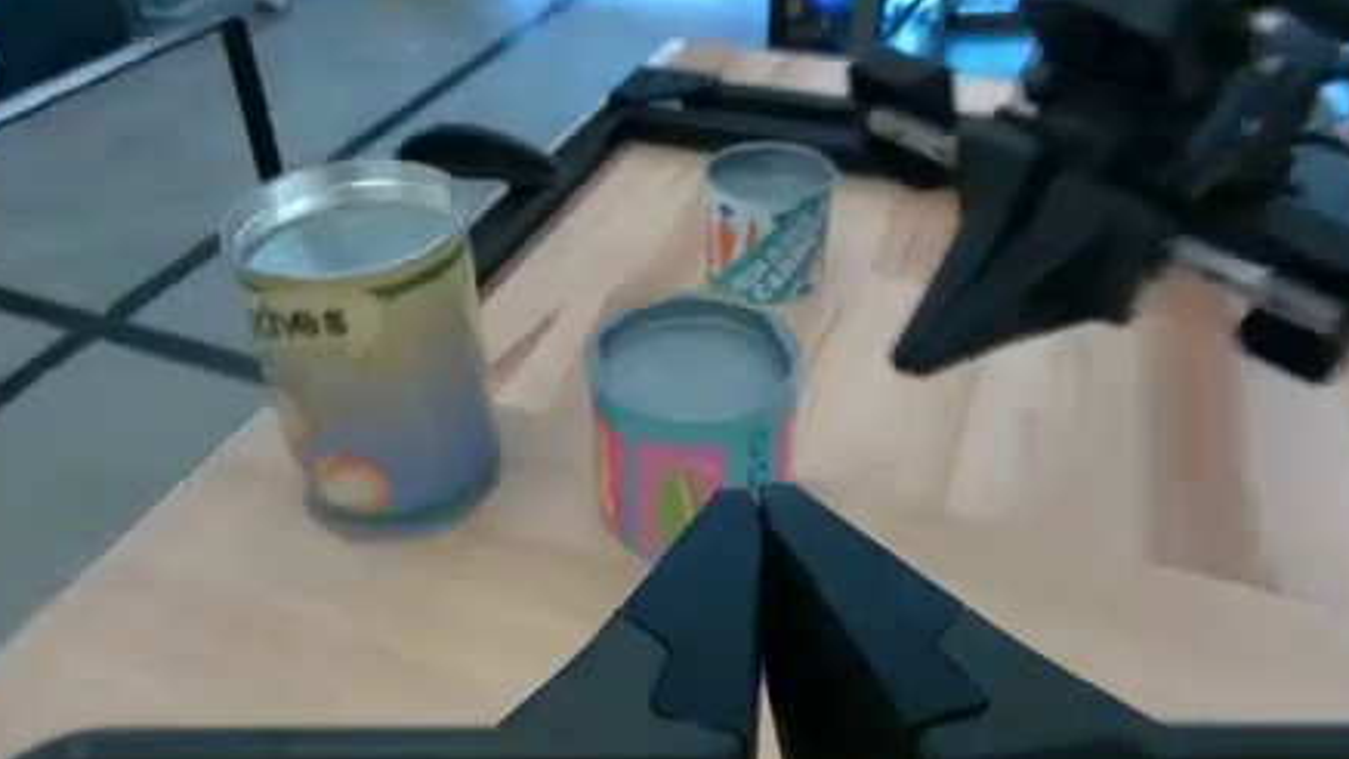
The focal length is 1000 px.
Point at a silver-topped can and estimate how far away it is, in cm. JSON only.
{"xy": [344, 236], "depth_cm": 26.9}
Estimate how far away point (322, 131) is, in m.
2.56
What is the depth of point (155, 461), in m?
1.59
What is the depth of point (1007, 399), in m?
0.44
